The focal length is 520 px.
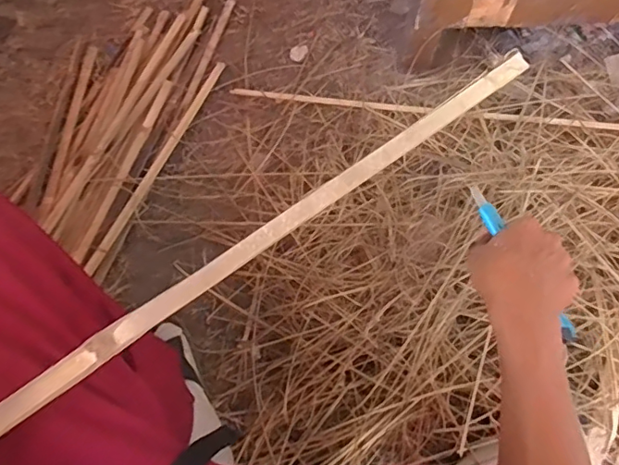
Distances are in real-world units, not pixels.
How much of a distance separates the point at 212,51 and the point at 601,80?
0.74 meters

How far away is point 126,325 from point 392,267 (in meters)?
0.39

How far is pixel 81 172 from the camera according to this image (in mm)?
922

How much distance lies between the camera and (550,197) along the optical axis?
715mm

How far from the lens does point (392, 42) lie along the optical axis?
952 millimetres

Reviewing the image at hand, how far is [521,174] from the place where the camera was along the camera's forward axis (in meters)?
0.74

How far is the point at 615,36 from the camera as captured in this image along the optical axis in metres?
0.95

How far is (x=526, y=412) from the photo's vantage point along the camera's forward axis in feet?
1.15

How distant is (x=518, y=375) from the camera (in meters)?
0.36

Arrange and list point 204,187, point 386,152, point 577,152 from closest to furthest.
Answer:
point 386,152, point 577,152, point 204,187

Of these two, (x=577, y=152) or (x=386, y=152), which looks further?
(x=577, y=152)

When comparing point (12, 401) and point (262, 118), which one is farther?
point (262, 118)

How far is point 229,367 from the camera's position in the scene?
0.82m

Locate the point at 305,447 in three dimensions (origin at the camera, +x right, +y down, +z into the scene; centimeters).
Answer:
(0.2, 29.6, 76.4)

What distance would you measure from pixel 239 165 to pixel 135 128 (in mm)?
196

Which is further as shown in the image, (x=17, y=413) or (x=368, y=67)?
(x=368, y=67)

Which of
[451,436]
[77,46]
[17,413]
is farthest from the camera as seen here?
[77,46]

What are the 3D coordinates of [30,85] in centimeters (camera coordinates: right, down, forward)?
(-50.3, -27.6, 102.2)

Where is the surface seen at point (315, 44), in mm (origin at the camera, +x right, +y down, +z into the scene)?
(14, -360, 971)

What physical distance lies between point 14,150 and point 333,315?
2.104ft

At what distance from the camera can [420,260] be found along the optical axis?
729 millimetres

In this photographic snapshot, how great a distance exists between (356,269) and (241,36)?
20.81 inches

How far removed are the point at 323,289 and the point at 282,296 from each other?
71 millimetres
